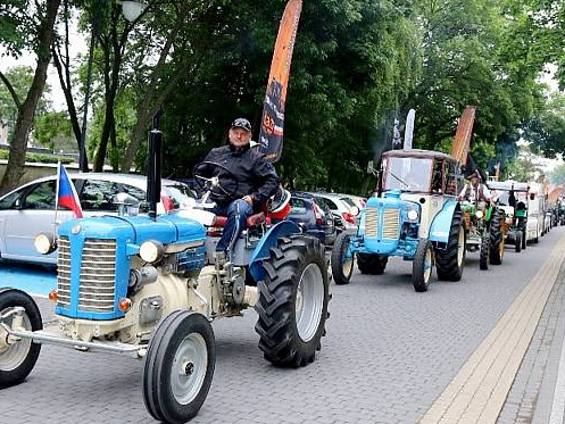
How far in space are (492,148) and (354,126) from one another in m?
19.1

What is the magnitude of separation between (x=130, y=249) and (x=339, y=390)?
2318 millimetres

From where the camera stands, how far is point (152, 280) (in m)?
5.58

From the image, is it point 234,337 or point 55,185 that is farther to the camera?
point 55,185

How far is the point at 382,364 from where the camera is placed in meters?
7.47

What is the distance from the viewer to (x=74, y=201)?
241 inches

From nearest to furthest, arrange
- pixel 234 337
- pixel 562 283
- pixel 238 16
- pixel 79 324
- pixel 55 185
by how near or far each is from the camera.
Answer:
pixel 79 324 → pixel 234 337 → pixel 55 185 → pixel 562 283 → pixel 238 16

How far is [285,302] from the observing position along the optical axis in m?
6.57

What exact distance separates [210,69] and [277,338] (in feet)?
56.7

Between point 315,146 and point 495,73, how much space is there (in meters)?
14.4

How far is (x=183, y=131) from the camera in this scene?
25.2 metres

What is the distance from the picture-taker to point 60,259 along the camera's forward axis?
5559mm

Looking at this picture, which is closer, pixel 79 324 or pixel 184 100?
pixel 79 324

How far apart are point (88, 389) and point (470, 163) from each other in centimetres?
1470

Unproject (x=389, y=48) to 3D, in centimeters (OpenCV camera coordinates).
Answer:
(331, -506, 2259)

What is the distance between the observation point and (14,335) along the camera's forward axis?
573 centimetres

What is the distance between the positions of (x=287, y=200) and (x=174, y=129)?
18224 millimetres

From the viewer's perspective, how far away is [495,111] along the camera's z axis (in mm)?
36382

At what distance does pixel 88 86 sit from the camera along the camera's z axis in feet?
56.5

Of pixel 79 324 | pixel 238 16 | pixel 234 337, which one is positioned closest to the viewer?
pixel 79 324

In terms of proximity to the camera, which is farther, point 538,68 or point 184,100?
point 184,100

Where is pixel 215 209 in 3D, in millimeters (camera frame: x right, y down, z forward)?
(-649, -21, 7149)

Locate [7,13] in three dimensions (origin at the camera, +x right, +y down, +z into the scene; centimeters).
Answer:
(-616, -446, 1678)
